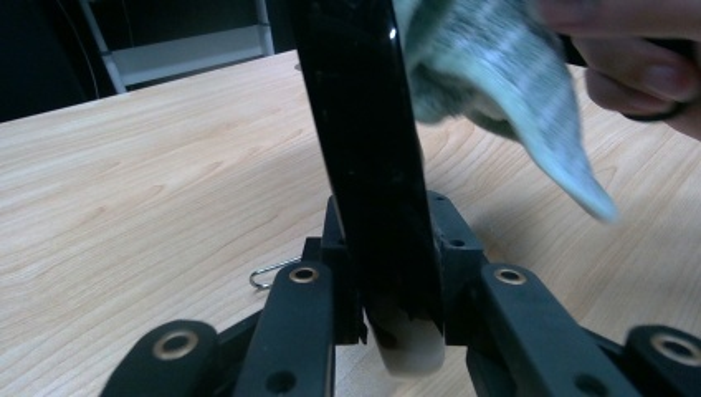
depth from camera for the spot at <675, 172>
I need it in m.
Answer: That's 0.280 m.
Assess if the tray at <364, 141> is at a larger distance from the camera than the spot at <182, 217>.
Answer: No
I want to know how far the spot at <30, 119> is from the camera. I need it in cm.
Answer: I'd say 38.6 cm.
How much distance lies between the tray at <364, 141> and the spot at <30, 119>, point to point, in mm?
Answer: It's about 485 mm.
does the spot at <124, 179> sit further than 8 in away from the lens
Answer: Yes
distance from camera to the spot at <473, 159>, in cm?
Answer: Maybe 30.1 cm.
